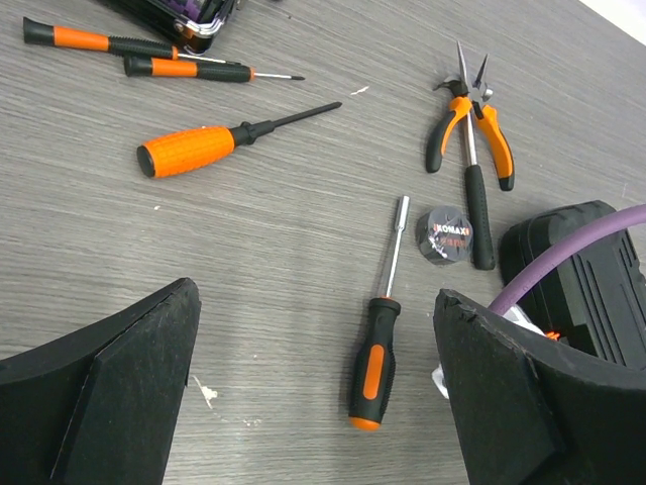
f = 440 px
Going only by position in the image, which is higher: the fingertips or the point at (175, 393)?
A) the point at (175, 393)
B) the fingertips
B) the fingertips
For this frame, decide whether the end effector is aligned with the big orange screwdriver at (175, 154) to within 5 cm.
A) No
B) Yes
A) No
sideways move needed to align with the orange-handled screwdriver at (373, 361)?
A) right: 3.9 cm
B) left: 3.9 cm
A) right: 3.9 cm
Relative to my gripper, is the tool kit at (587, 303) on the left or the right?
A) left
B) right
B) right
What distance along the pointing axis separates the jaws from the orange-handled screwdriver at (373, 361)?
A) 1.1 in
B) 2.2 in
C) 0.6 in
B) 2.2 in
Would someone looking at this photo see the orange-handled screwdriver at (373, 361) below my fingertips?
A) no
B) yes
B) yes
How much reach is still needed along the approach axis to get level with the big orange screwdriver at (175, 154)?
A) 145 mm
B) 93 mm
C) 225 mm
A) 145 mm
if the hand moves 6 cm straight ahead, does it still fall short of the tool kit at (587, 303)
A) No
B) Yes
B) Yes
